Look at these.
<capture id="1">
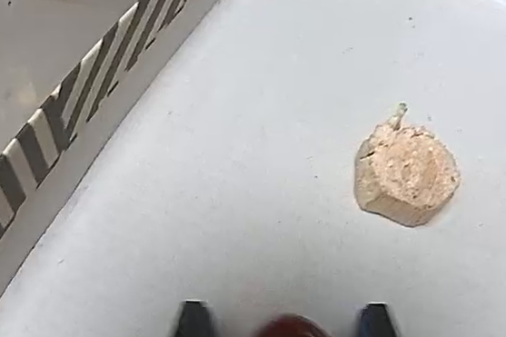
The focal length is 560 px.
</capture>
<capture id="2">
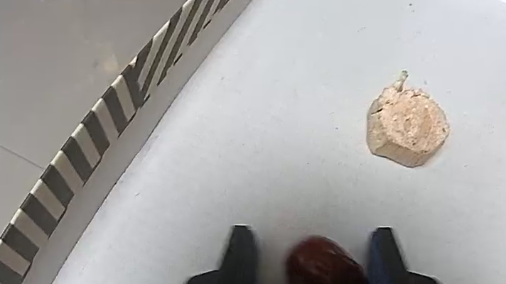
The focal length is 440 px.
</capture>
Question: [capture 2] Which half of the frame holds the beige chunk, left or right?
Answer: right

